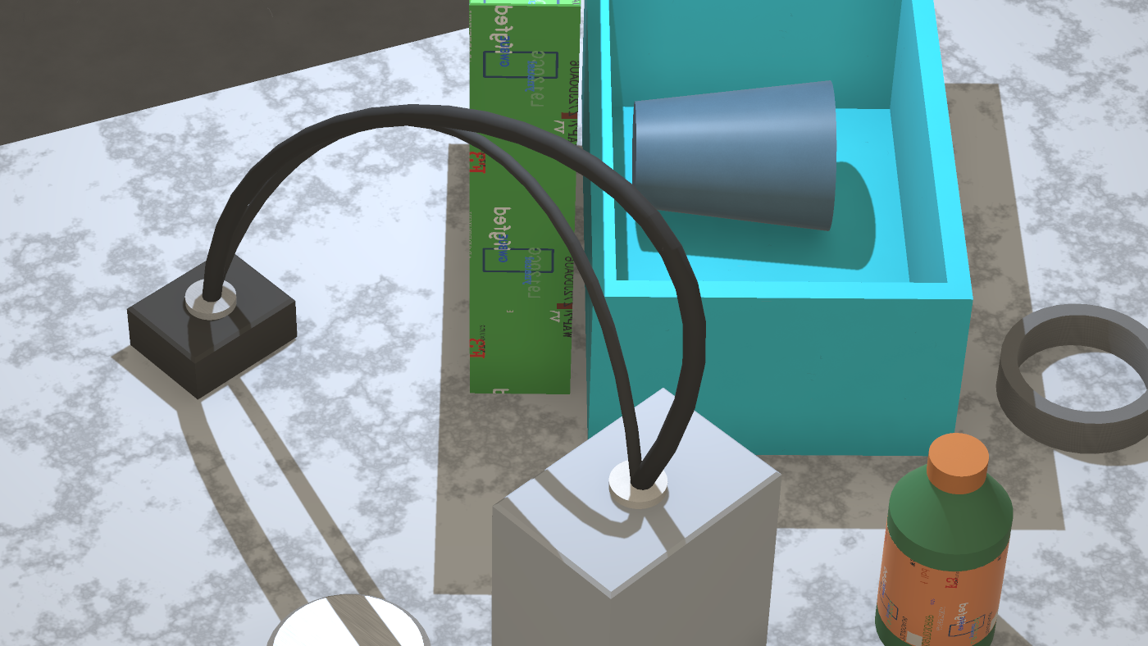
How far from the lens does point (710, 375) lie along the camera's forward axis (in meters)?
1.858

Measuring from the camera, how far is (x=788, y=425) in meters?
1.885

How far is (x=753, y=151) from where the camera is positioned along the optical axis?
197.0cm

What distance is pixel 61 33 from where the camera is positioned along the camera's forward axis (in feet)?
10.431

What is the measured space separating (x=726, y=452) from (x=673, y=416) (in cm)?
7.9

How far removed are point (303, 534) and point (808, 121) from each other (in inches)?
14.92

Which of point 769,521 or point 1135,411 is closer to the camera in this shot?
point 769,521

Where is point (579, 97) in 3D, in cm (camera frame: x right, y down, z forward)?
(0.3, -13.8, 211.4)

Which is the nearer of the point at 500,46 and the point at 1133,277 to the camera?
the point at 500,46

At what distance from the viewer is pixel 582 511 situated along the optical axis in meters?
1.677

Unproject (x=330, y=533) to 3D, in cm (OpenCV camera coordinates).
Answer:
(-13.1, 11.3, 185.4)

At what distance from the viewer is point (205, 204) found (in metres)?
2.038

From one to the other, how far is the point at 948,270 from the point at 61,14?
5.058 feet

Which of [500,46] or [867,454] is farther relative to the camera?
[867,454]

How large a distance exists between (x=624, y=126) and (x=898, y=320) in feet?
1.044

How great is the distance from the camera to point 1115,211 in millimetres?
2049

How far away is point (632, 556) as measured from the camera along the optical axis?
165.7 cm

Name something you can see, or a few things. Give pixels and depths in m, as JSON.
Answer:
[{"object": "cup", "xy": [740, 154], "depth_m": 1.971}, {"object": "box", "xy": [503, 215], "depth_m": 1.836}]
